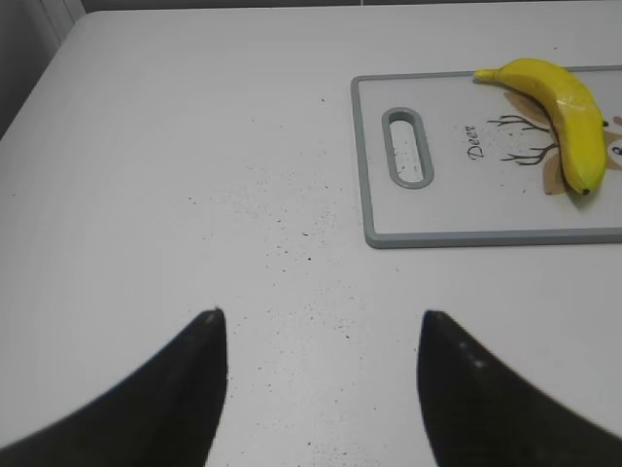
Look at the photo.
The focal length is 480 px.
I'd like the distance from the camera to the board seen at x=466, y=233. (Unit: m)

0.400

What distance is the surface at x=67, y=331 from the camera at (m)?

0.363

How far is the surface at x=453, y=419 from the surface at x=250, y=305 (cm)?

28.8

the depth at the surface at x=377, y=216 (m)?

0.415

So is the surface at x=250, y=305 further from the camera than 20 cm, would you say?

yes

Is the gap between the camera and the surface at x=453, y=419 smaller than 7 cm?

no

